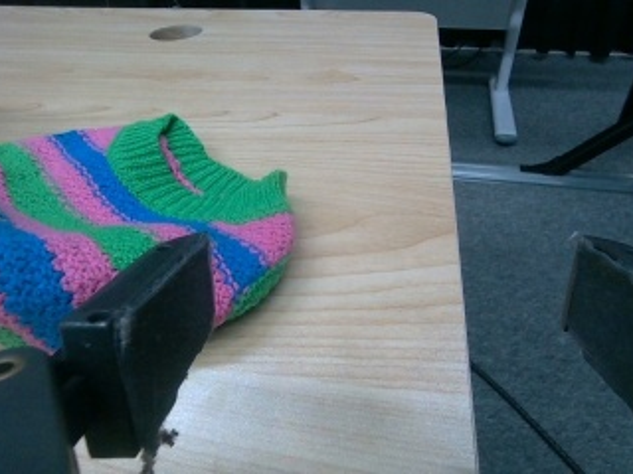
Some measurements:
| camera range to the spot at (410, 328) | 15.3cm |
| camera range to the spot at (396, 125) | 26.6cm |
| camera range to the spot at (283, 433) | 12.8cm |
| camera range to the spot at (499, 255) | 106.8cm |
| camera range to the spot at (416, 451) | 12.1cm |
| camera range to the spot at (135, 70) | 35.3cm |
